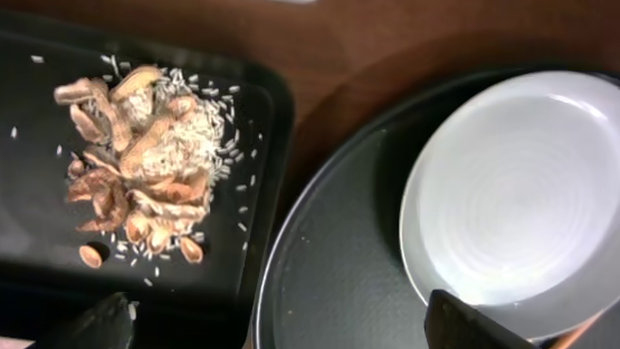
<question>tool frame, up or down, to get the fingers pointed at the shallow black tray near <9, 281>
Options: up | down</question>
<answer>down</answer>
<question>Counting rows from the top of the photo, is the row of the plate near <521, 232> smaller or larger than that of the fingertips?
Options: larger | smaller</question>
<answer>smaller</answer>
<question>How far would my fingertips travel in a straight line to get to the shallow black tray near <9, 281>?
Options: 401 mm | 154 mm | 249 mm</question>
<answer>249 mm</answer>
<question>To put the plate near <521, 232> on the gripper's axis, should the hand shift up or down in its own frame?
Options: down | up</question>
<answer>down</answer>
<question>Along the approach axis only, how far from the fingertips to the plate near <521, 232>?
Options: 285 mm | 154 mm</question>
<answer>154 mm</answer>
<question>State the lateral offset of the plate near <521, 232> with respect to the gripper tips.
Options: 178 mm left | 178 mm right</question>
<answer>178 mm right</answer>
